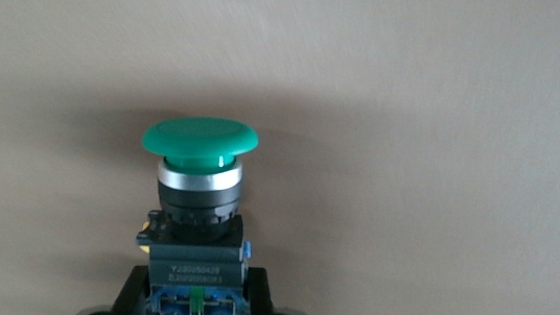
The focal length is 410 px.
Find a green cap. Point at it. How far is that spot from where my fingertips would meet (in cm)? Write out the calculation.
Where the fingertips would meet: pixel (201, 292), depth ≈ 16.4 cm
Green cap: pixel (194, 144), depth ≈ 12.9 cm
Ahead = object depth - fingertip depth = 12.9 - 16.4 = -3.5 cm
Right of the fingertips ≈ 0.0 cm
Down from the fingertips ≈ -6.0 cm
Straight-line distance = √(ahead² + right² + down²) = √((-3.5)² + 0.0² + (-6.0)²) = 6.9 cm
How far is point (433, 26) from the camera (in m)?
0.160
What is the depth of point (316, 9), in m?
0.160
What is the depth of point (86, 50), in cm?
16.6
